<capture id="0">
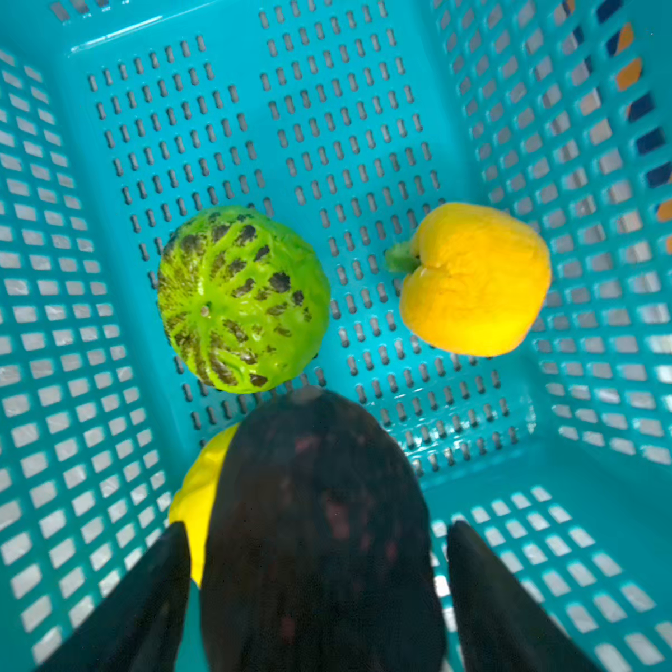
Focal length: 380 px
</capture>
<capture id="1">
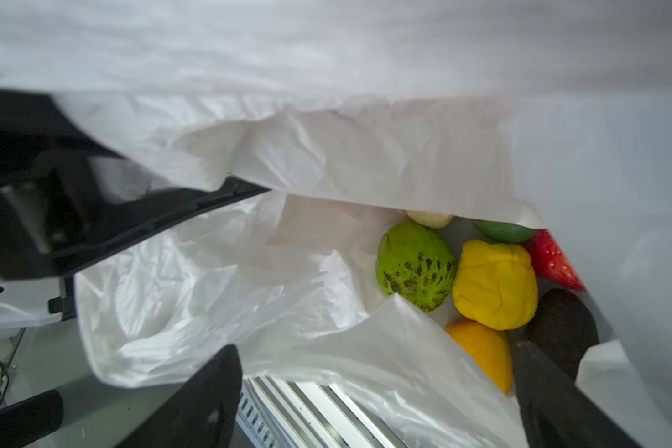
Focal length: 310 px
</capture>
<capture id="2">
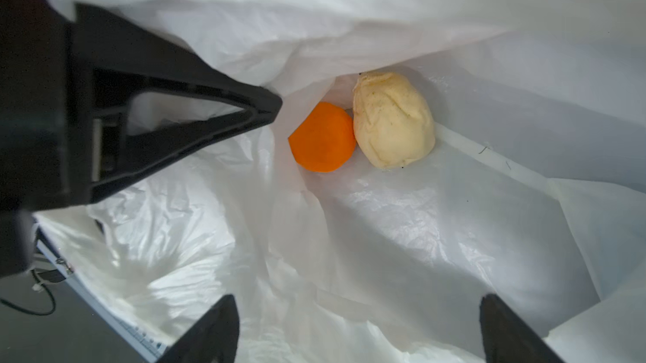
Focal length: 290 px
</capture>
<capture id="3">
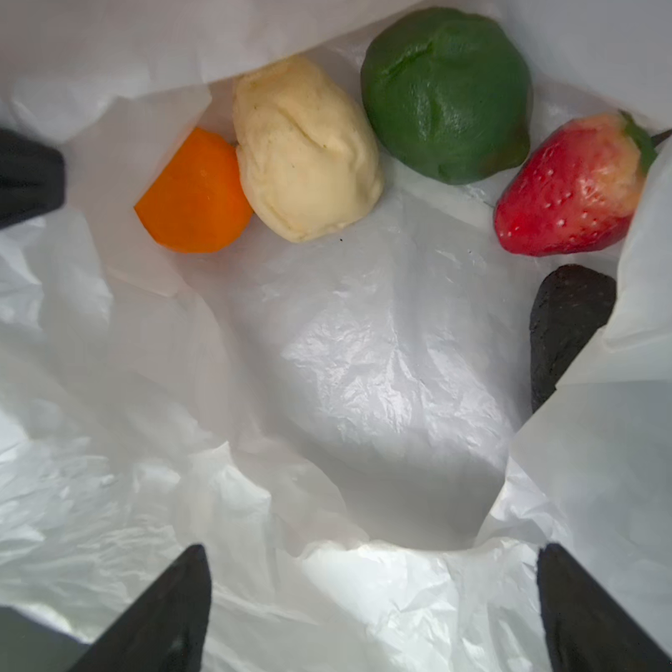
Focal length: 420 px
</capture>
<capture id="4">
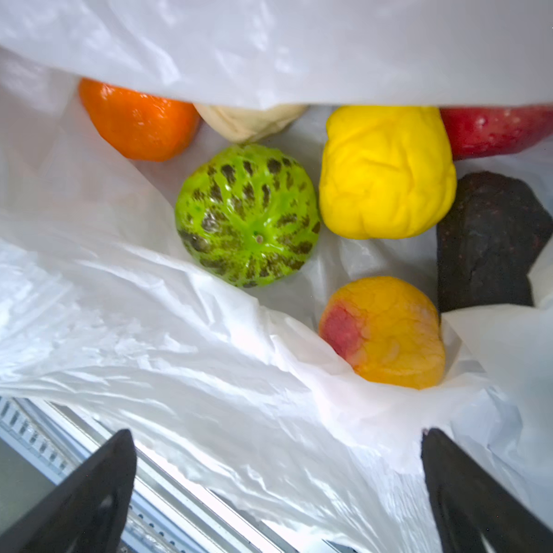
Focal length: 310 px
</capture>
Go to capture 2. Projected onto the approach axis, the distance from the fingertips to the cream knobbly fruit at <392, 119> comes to 150 mm.
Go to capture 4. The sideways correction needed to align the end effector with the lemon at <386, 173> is 49 mm to the right.
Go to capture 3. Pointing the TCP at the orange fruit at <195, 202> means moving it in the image up.
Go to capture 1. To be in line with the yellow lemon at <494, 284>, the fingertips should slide 93 mm to the right.
